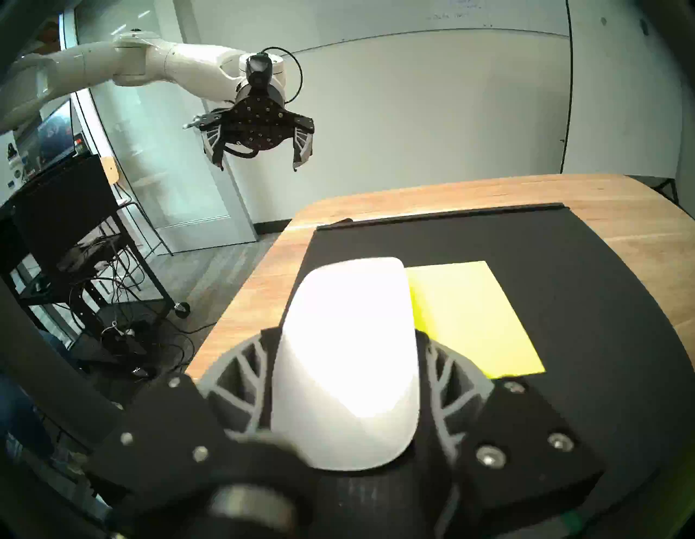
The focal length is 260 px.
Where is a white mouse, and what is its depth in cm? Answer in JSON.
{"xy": [350, 356], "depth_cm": 9.3}
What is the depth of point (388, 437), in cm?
7.4
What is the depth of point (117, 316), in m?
1.290
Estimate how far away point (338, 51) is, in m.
1.441
